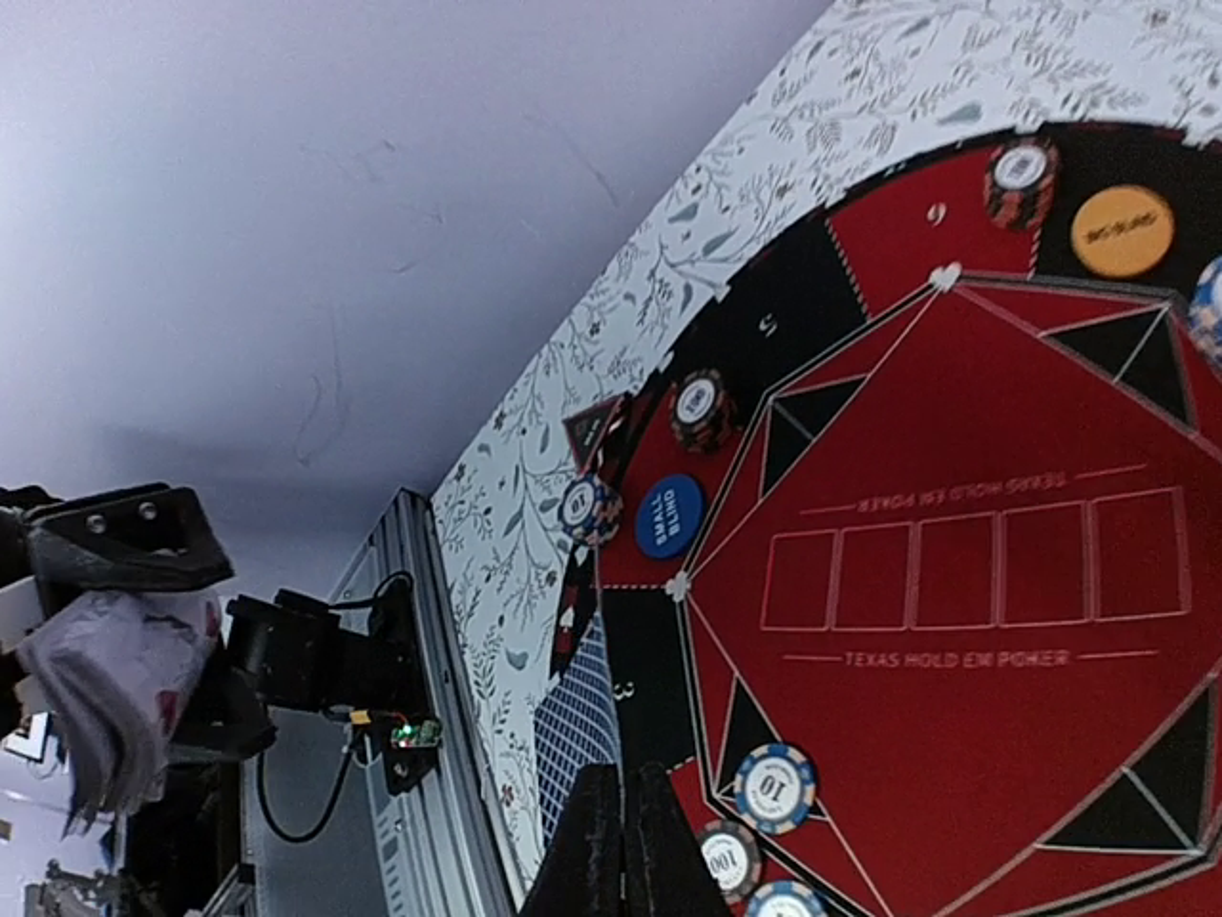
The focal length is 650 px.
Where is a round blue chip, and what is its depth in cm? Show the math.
Pixel: (669, 516)
Opposite edges: (649, 556), (689, 476)
Size in pixels = √((689 - 649)² + (556 - 476)²) = 89 px
Physical size ≈ 4.9 cm
Depth = focal length × physical size / size in pixels = 650 × 4.9 / 89 = 35.8 cm
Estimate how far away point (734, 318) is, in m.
0.38
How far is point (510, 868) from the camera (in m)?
0.34
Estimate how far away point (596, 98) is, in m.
0.50
